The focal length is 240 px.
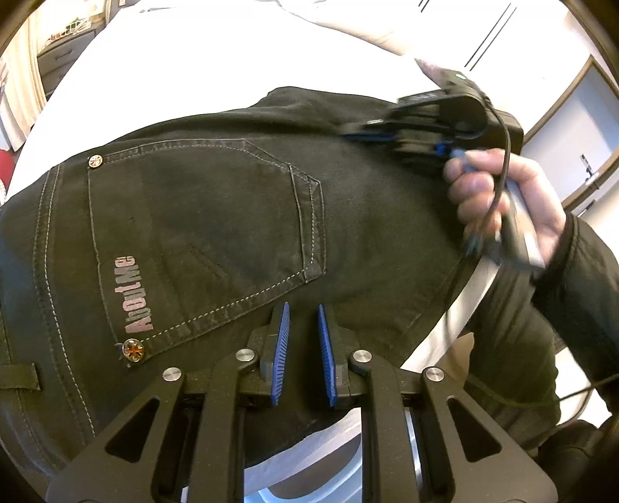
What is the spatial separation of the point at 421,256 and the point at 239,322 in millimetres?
117

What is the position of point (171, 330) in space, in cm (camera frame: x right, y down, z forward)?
(-6.2, 3.6, 9.6)

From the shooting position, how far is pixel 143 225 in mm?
105

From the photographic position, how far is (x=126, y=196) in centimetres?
10.4

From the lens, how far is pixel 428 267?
0.467 feet

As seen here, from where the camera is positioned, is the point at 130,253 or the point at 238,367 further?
the point at 130,253

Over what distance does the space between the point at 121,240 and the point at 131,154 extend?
56 mm

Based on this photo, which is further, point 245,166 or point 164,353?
point 245,166

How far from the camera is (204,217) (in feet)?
0.377

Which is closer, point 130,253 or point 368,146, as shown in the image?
point 130,253

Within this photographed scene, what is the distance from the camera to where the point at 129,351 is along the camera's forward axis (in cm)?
8.6

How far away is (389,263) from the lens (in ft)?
0.450

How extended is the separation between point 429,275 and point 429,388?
0.325 feet

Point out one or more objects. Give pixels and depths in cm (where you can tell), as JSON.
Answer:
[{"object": "white wall", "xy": [542, 50]}, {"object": "white table", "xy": [217, 74]}, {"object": "black pants", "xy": [217, 217], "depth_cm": 11.7}, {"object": "wood-framed door", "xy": [580, 128]}, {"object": "white counter", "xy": [194, 66]}, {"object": "pale curtain", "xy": [23, 97]}]

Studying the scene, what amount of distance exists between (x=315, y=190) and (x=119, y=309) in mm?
127

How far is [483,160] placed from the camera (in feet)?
0.375

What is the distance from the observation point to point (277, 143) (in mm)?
147

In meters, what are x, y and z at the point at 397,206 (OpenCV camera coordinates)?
(0.062, -0.032, 0.150)
